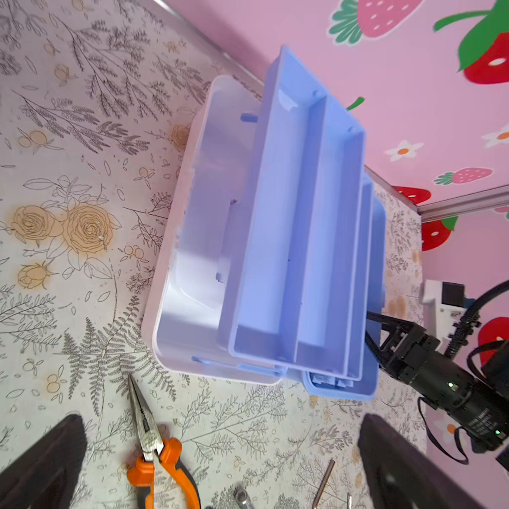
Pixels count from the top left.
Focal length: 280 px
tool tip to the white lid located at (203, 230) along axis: 246 mm.
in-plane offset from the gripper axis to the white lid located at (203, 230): Left: 21 mm, down: 24 mm.
